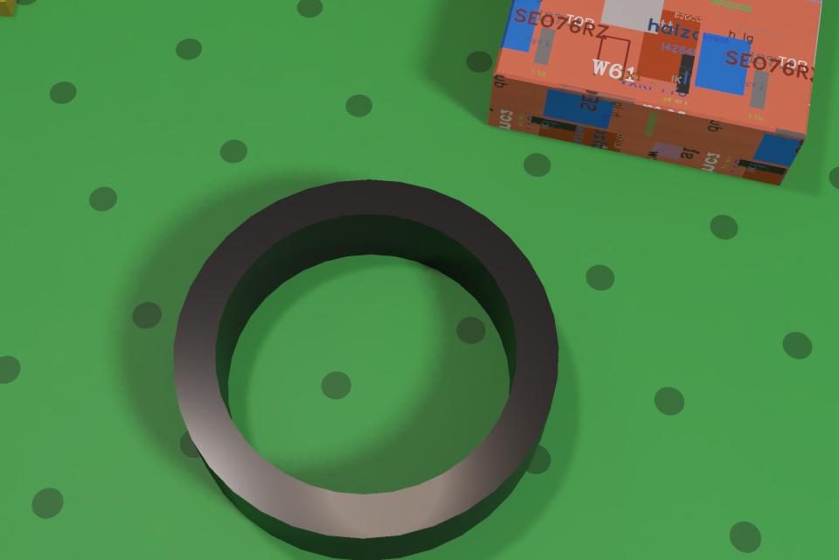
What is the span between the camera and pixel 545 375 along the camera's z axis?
0.990 feet

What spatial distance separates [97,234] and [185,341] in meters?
0.06

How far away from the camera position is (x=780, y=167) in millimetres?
344

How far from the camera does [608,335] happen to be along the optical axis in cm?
33.3

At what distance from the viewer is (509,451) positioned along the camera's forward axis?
0.29m

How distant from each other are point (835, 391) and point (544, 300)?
8.5 centimetres

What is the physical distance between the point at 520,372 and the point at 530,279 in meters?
0.03

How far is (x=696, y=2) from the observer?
0.35m

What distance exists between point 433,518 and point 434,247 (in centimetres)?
7.8

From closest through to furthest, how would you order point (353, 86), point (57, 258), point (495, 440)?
1. point (495, 440)
2. point (57, 258)
3. point (353, 86)

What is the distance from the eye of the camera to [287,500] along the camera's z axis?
0.29 meters

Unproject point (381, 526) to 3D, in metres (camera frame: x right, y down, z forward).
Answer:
(-0.009, 0.058, 0.285)

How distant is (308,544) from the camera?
29.9cm

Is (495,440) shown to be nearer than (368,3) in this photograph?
Yes

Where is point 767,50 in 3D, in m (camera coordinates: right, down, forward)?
(0.098, -0.065, 0.341)

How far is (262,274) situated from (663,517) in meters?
0.12

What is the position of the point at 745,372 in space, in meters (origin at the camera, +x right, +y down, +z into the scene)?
(0.088, 0.025, 0.328)

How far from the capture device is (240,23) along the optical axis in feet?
1.24

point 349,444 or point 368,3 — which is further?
point 368,3

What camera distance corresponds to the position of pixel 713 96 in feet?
1.10

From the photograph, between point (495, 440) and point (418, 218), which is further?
point (418, 218)

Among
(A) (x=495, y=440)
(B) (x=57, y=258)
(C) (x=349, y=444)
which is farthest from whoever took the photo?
(B) (x=57, y=258)

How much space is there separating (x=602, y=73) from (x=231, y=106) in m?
0.11
